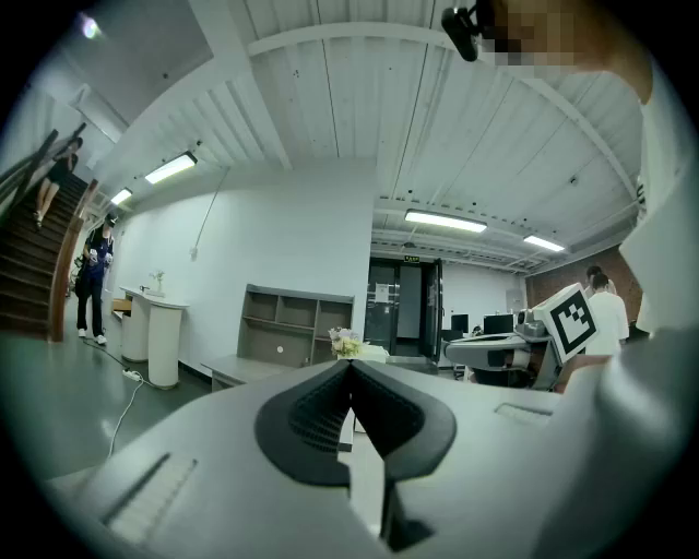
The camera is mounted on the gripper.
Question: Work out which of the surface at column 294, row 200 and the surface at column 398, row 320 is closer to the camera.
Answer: surface at column 294, row 200

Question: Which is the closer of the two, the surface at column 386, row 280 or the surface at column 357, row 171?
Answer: surface at column 357, row 171

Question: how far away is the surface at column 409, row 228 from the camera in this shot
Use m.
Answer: 2.82

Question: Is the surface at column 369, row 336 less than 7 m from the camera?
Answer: yes

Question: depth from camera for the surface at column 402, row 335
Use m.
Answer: 3.66

